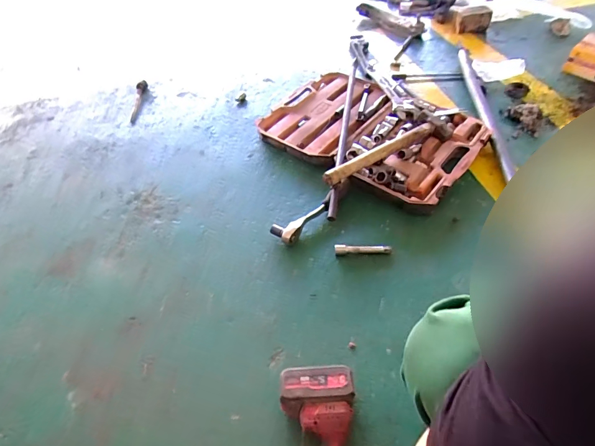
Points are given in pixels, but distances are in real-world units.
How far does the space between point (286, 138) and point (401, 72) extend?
554 millimetres

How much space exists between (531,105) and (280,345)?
103.4 centimetres

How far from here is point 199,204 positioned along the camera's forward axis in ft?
3.157

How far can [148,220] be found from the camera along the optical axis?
930 mm

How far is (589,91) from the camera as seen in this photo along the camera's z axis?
1.162m

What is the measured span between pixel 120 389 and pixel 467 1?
1.794 meters

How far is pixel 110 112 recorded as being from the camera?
1.230 meters

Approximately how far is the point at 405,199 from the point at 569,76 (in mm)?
844

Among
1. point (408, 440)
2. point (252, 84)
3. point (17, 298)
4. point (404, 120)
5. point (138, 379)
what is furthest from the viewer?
point (252, 84)

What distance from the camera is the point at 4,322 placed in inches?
30.61

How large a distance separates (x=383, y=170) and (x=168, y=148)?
0.632m

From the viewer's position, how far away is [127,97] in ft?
4.156

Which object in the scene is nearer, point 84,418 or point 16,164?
point 84,418

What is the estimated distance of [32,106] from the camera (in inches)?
50.53

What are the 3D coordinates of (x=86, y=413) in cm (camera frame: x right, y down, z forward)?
(-36.5, 33.0, 64.8)

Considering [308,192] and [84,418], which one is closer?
[84,418]

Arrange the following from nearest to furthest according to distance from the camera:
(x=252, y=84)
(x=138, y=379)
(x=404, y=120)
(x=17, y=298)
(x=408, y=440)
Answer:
(x=408, y=440)
(x=138, y=379)
(x=17, y=298)
(x=404, y=120)
(x=252, y=84)

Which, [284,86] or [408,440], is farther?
[284,86]

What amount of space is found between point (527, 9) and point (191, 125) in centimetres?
152.3

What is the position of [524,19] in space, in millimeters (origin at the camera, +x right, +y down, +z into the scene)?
(939, -842, 1548)

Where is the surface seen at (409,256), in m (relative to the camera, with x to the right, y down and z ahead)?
(0.243, 0.072, 0.813)

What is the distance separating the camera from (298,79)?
4.149ft

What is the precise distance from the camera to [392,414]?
617 millimetres
